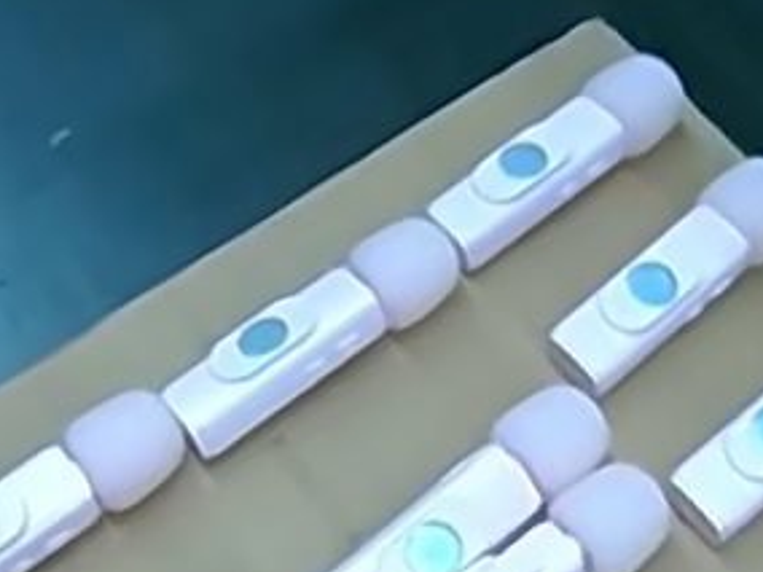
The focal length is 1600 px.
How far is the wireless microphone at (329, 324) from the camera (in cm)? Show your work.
Edges: (179, 423), (450, 238)
Physical size across the view: about 6.7 cm
Size in the image = sqrt((450 - 179)^2 + (423 - 238)^2) = 328 px
Distance = focal length * physical size / size in the image = 1600 * 6.7 / 328 = 32.7 cm
